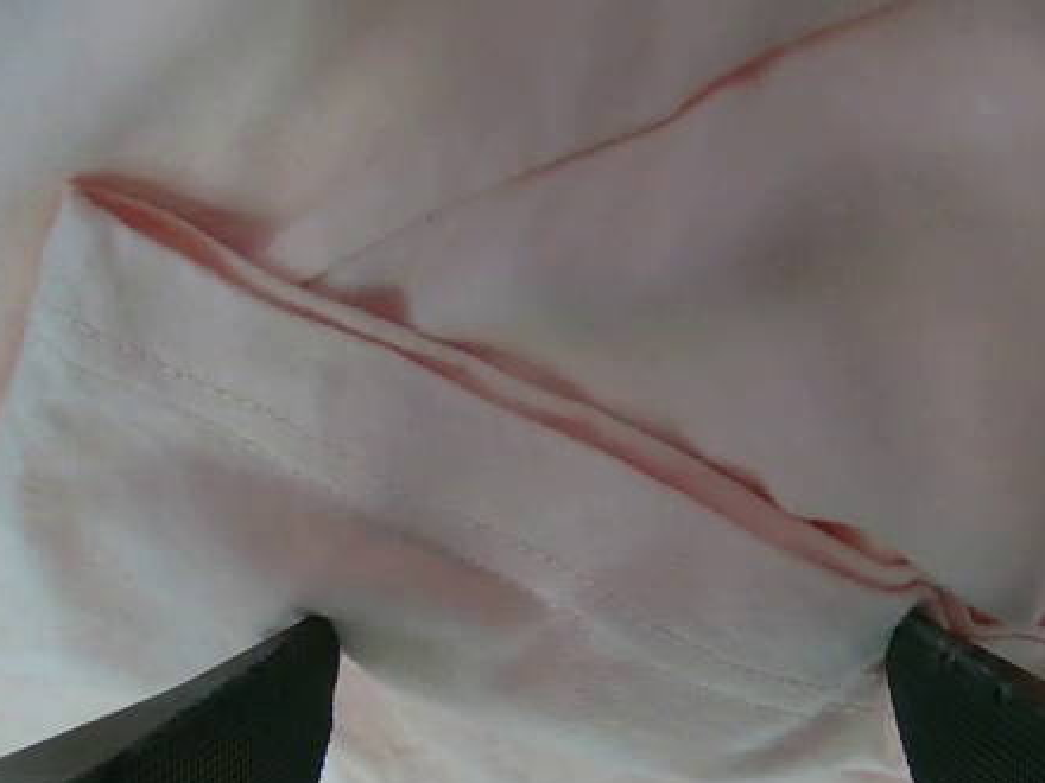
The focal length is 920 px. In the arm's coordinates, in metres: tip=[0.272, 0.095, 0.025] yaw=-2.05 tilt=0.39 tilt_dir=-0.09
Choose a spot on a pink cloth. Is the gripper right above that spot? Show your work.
Pink cloth: pixel (585, 556)
Spot straight below the gripper: (614, 653)
Gap right in the image ≈ -0.004 m
Gap up in the image ≈ 0.019 m
Image right, in the arm's axes = (cos(yaw), sin(yaw)) = (cos(-2.05), sin(-2.05)) = (-0.461, -0.887)
Image up, in the arm's axes = (-sin(yaw), cos(yaw)) = (0.887, -0.461)
Move = gap right × image right + gap up × image up = -0.004 × (-0.461, -0.887) + 0.019 × (0.887, -0.461) = (0.019, -0.005) m
Goal = tip + move = (0.272, 0.095) + (0.019, -0.005) = (0.291, 0.090) m
Distance to move = √(0.019² + (-0.005)²) = 0.01965 m
Lined up (within 0.02 m)? 0.01965 < 0.02, so yes
